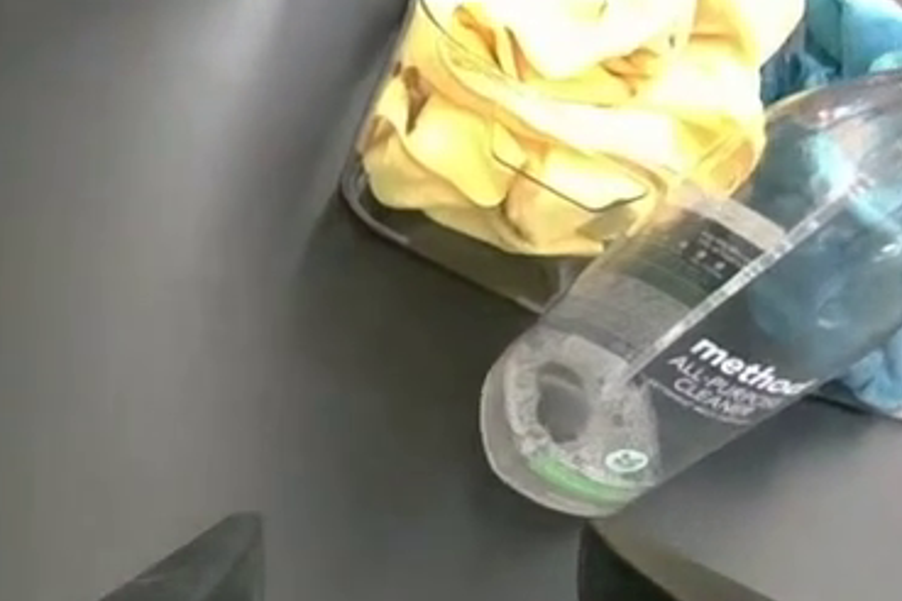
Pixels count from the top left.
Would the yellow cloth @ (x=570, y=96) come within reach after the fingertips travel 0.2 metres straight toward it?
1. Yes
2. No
2
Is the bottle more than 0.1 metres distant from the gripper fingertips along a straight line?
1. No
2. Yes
2
